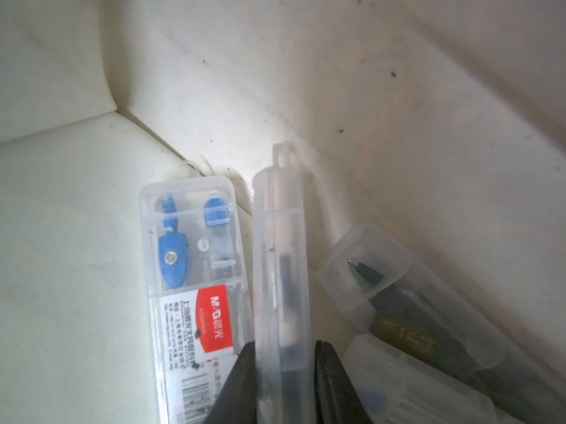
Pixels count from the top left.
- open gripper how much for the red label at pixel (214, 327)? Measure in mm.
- 13 mm
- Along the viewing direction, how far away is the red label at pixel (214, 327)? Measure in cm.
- 9.8 cm
